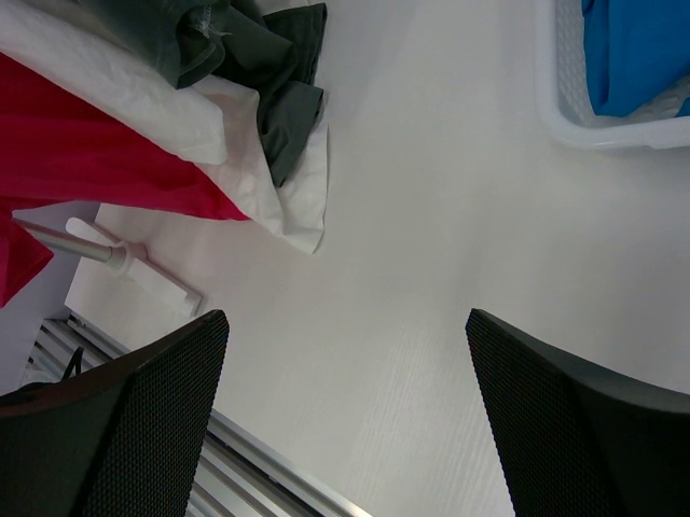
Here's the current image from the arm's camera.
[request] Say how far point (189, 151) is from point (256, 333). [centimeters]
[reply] approximately 21.1 centimeters
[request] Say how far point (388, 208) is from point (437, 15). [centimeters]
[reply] approximately 22.0 centimeters
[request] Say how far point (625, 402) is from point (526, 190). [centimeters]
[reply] approximately 32.9 centimeters
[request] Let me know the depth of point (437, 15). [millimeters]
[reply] approximately 452 millimeters
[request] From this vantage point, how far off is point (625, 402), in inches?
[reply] approximately 2.7 inches
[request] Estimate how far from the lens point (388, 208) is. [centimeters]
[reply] approximately 43.2 centimeters
